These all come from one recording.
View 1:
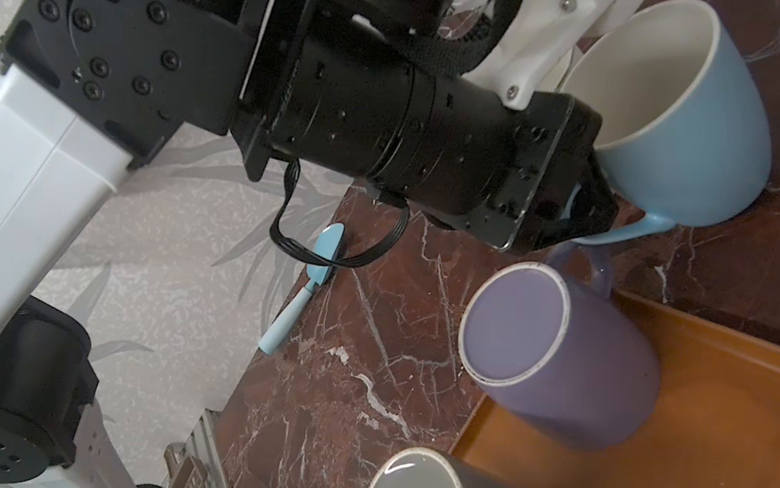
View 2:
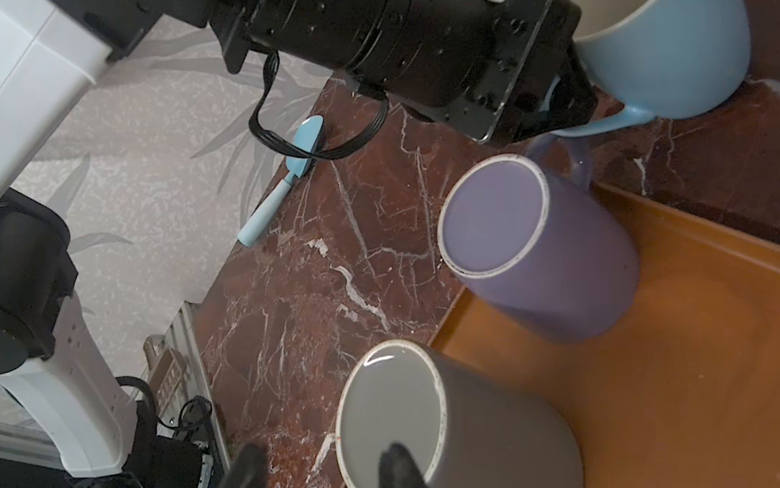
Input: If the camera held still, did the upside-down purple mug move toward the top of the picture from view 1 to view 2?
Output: Yes
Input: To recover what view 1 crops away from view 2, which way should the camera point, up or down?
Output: Down
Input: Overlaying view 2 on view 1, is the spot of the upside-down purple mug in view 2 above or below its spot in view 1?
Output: Above
